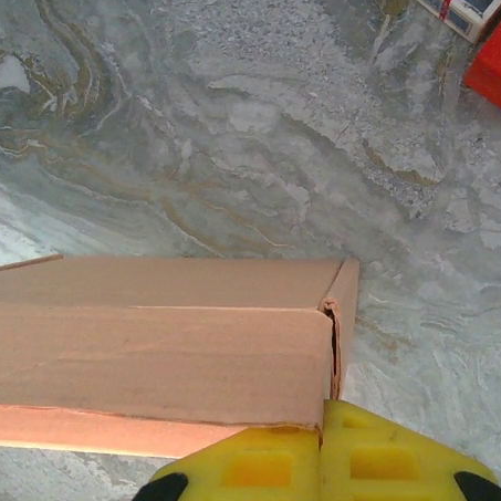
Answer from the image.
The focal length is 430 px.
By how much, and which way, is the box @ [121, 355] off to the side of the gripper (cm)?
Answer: 4.5cm to the left
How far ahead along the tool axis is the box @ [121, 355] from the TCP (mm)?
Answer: 10mm
